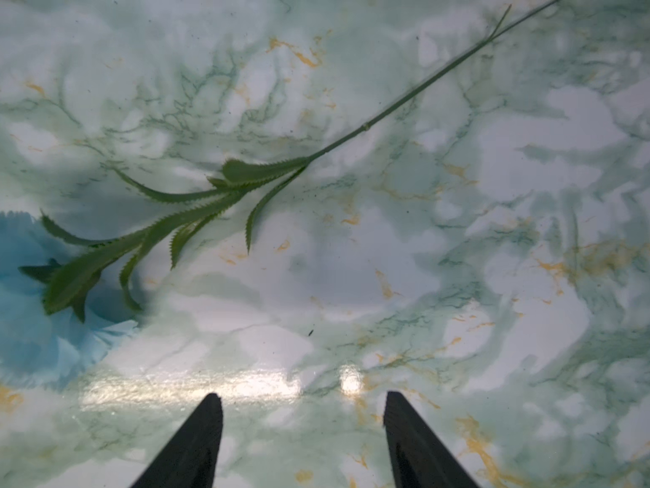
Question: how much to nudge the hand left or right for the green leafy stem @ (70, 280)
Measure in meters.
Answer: 0.086 meters left

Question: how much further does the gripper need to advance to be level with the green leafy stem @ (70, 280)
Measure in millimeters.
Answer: 27 millimeters

